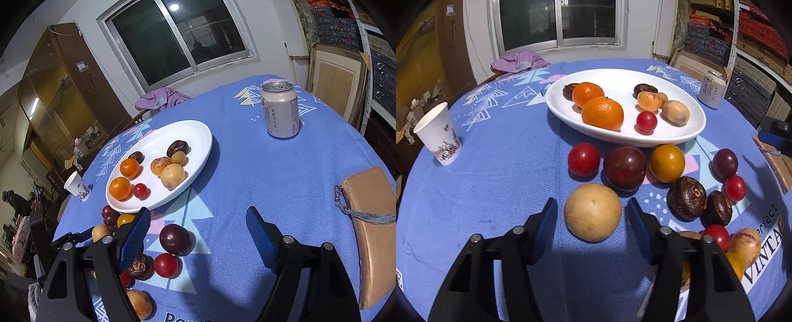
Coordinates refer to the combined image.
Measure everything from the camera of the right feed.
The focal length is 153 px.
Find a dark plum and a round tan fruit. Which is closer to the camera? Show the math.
Dark plum: at (625, 168), depth ≈ 12.1 cm
Round tan fruit: at (593, 211), depth ≈ 9.4 cm
Comparison: 9.4 < 12.1
Closer to the camera: round tan fruit
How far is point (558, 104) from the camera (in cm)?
21.1
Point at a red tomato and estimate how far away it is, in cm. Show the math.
Location: (583, 159)
Edges: (584, 142), (584, 178)
Size in pixels = 178 - 142 = 36 px
Physical size ≈ 3.3 cm
Distance = focal length × physical size / size in pixels = 153 × 3.3 / 36 = 14.0 cm
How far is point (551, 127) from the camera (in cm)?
20.6
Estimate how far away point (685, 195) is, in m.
0.112
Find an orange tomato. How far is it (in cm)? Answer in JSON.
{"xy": [667, 163], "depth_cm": 12.4}
